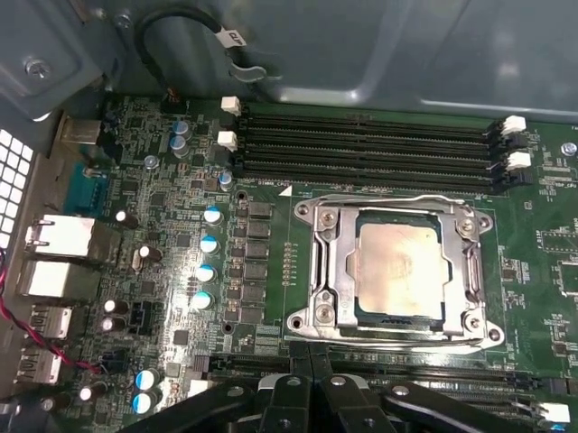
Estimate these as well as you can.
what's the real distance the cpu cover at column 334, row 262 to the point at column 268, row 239 1.3 inches
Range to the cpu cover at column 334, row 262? 6.8 inches
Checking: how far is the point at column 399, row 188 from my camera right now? 7.4 inches
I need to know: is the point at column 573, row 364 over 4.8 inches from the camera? yes
